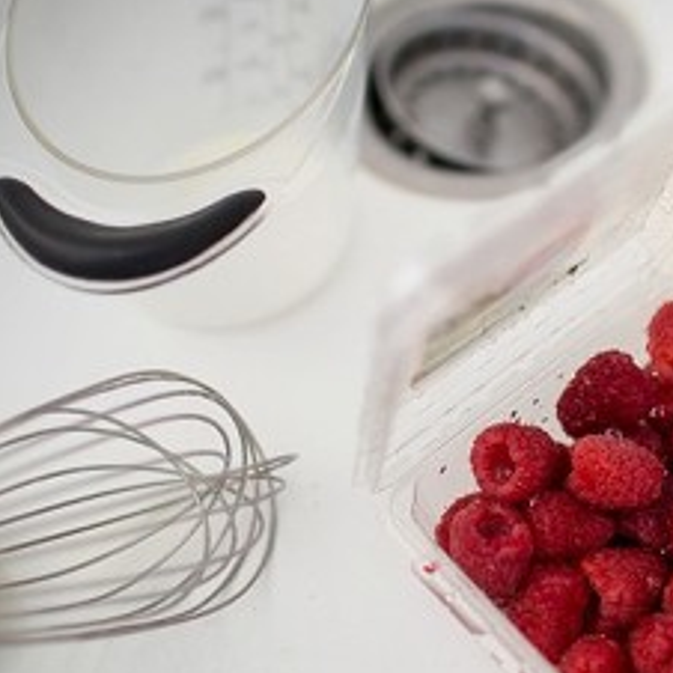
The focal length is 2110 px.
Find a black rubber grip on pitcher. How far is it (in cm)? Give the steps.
Position in the image: (114, 242)
Edges: (7, 230), (239, 227)
Apparent span = √((239 - 7)² + (230 - 227)²) = 232 px
Physical span ≈ 5.9 cm
Depth = focal length · physical span / apparent span = 2110 · 5.9 / 232 = 53.7 cm
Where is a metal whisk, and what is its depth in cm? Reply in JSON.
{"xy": [58, 528], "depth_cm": 57.0}
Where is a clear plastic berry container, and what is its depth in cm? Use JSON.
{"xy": [594, 308], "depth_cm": 55.8}
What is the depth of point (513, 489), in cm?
52.7
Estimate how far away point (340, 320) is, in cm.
60.9
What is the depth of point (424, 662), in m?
0.56
